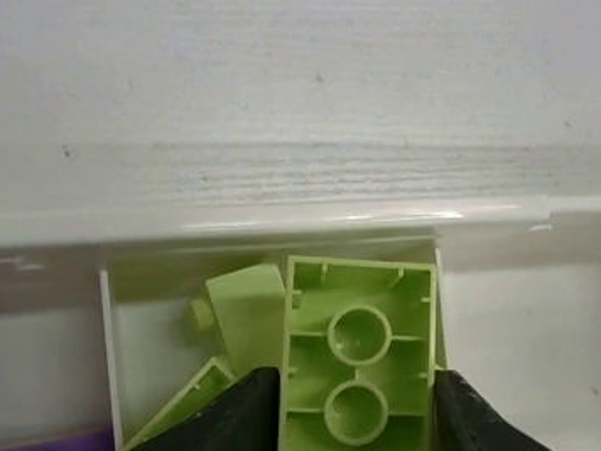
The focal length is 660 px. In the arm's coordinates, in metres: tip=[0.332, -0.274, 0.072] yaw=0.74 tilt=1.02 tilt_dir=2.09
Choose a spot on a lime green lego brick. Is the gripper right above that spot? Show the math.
Lime green lego brick: at (358, 360)
Going straight down, the gripper lands at: (364, 383)
Gap right in the picture ≈ -0.005 m
Gap up in the picture ≈ 0.005 m
Picture right, in the arm's axes = (cos(yaw), sin(yaw)) = (cos(0.74), sin(0.74)) = (0.738, 0.674)
Picture up, in the arm's axes = (-sin(yaw), cos(yaw)) = (-0.674, 0.738)
Move = gap right × picture right + gap up × picture up = -0.005 × (0.738, 0.674) + 0.005 × (-0.674, 0.738) = (-0.007, 0.000) m
Target = tip + move = (0.332, -0.274) + (-0.007, 0.000) = (0.325, -0.274) m
Length of the move = √((-0.007)² + 0.000²) = 0.007 m
Lined up (within 0.02 m)? 0.007 < 0.02, so yes
